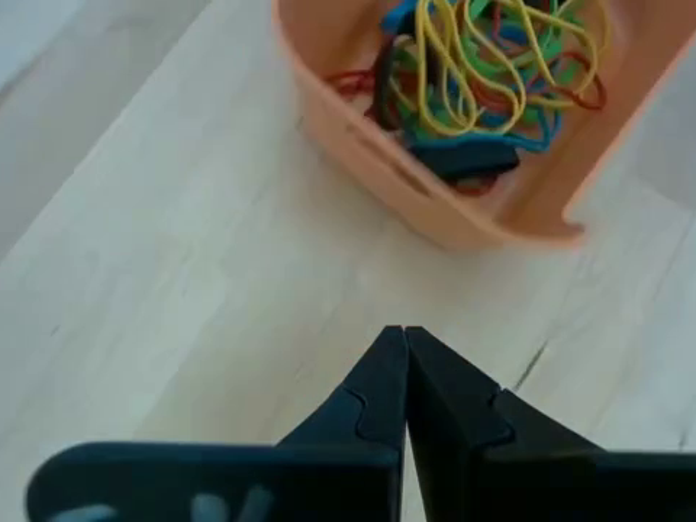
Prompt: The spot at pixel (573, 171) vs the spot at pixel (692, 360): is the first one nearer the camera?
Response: yes

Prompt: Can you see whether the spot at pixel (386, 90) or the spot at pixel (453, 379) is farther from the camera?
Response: the spot at pixel (386, 90)

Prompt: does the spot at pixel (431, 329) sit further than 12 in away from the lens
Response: no

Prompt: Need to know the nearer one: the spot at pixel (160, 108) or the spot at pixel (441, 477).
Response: the spot at pixel (441, 477)

